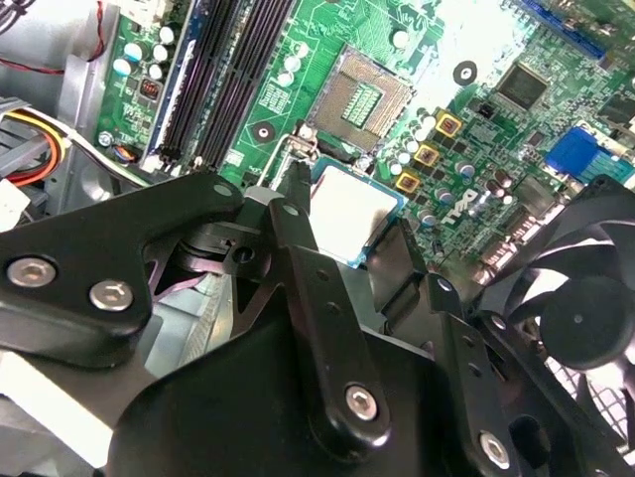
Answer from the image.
Query: Next, the distance between the open socket at pixel x=362, y=99 and the green motherboard at pixel x=337, y=30.
Result: 34mm.
Query: How far off is point x=438, y=304 from whoever took this picture?
Result: 111mm.
Query: What's the length of the vector from the cpu at pixel x=352, y=211 to point x=438, y=304?
Result: 53mm.
